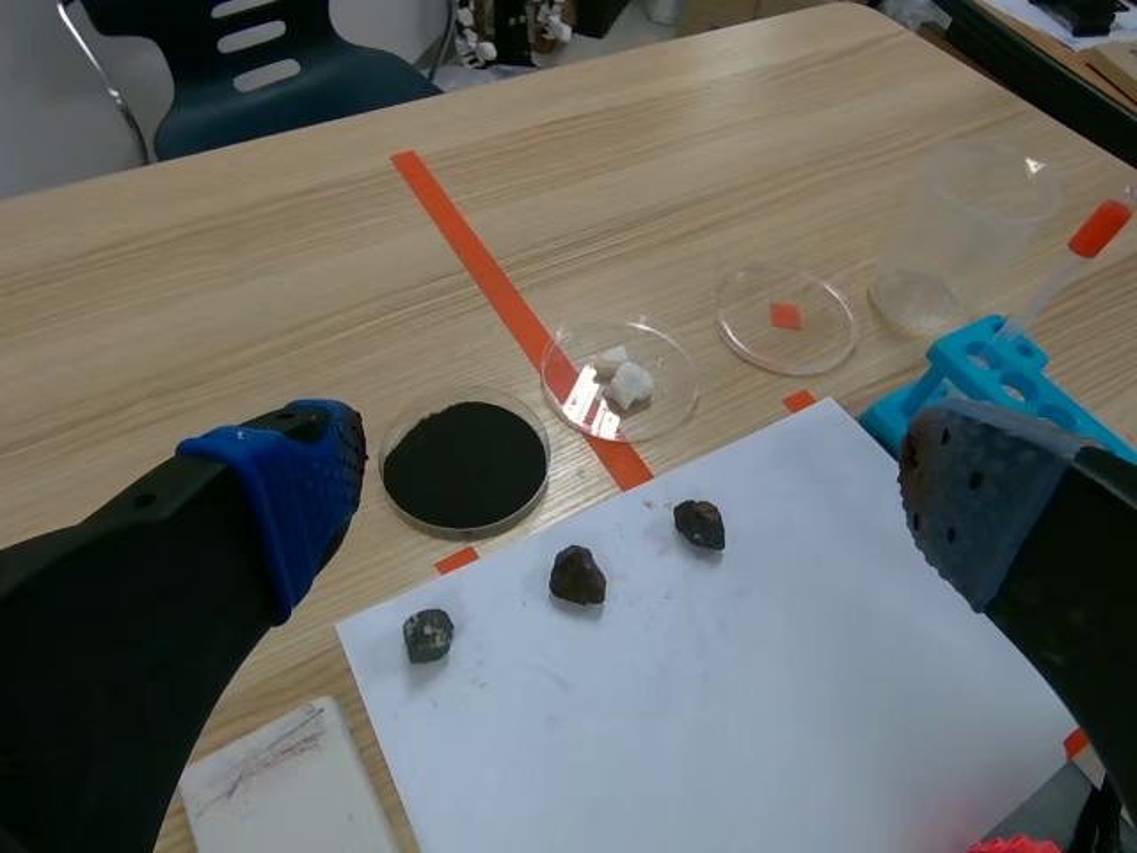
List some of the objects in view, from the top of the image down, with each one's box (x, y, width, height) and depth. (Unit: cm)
dark blue chair: [59, 0, 382, 160]; 111.2 cm
white chunk: [544, 16, 28, 27]; 207.0 cm
clear plastic beaker: [871, 142, 190, 190]; 38.7 cm
test tube with red cap: [993, 185, 144, 158]; 27.5 cm
clear petri dish: [716, 265, 140, 110]; 44.8 cm
blue test tube rack: [860, 315, 277, 149]; 33.6 cm
clear petri dish: [542, 318, 156, 124]; 40.4 cm
white chunk: [595, 347, 34, 33]; 40.3 cm
white chunk: [604, 361, 50, 50]; 39.2 cm
petri dish with black powder: [378, 387, 173, 150]; 36.7 cm
white paper sheet: [339, 402, 734, 451]; 32.2 cm
dark rock: [673, 499, 52, 52]; 34.0 cm
dark rock: [549, 546, 57, 60]; 31.9 cm
dark rock: [403, 610, 52, 55]; 29.3 cm

